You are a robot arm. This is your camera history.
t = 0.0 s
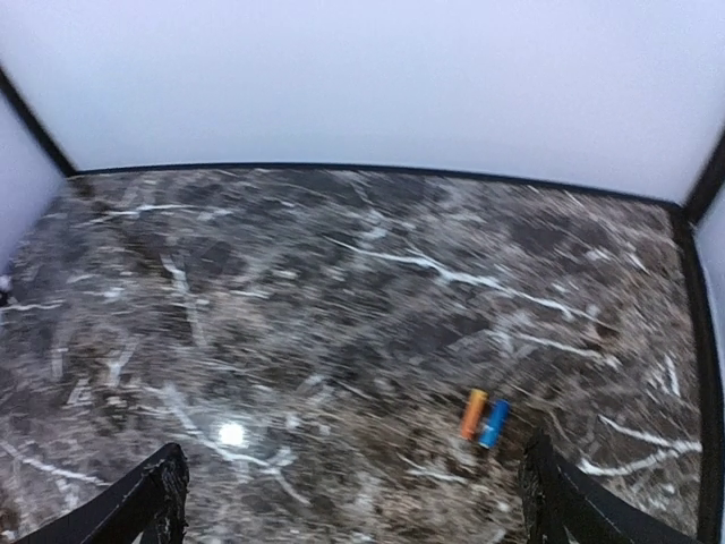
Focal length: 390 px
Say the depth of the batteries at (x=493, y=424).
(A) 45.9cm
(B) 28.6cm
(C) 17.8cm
(B)

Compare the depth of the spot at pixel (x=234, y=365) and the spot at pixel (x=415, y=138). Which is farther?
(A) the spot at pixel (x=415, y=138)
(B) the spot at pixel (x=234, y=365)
(A)

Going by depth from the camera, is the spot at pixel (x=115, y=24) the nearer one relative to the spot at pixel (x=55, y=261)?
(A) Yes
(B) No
(A)

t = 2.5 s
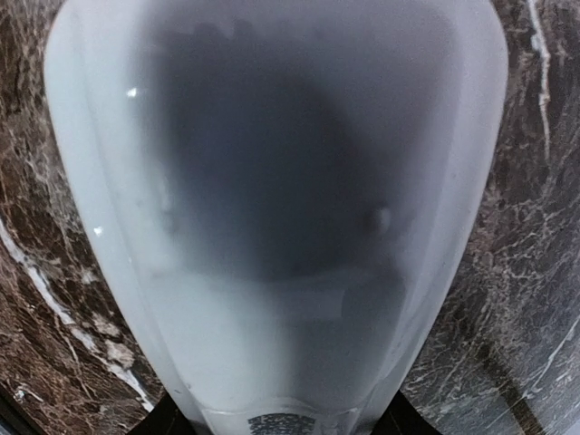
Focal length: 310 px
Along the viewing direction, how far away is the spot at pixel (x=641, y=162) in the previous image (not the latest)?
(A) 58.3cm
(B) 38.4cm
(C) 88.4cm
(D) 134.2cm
(B)

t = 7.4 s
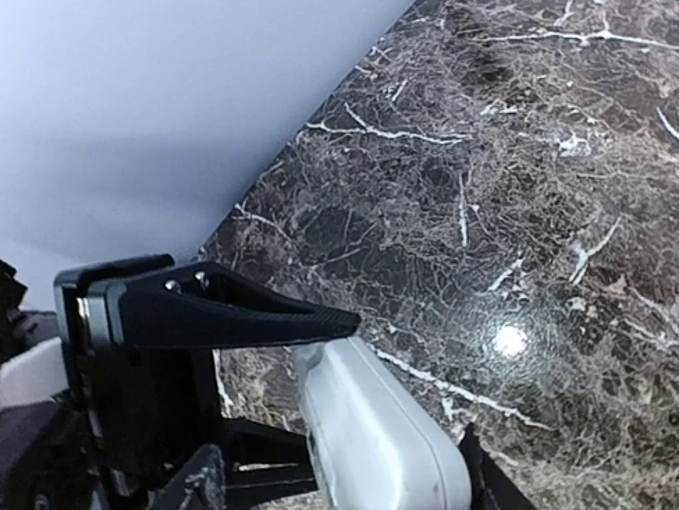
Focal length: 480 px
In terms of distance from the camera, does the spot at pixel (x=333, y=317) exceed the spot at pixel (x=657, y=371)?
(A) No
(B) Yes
(A)

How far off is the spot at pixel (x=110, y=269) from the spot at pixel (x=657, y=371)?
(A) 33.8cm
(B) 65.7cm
(A)

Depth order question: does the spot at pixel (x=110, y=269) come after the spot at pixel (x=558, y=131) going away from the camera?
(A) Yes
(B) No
(B)

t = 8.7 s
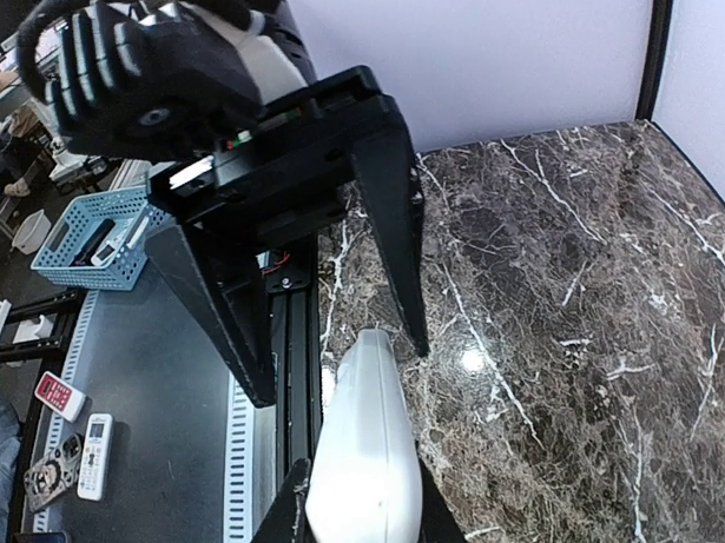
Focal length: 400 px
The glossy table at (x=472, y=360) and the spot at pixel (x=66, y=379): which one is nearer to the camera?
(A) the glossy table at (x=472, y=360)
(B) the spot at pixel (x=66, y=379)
(A)

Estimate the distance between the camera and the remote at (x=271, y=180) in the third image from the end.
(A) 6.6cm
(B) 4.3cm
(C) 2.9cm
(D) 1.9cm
(A)

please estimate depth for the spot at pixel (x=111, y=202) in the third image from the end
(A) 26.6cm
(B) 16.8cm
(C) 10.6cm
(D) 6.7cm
(D)

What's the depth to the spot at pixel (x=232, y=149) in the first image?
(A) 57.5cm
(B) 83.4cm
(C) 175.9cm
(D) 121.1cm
(A)

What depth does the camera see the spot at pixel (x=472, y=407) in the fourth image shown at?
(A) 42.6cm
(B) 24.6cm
(A)

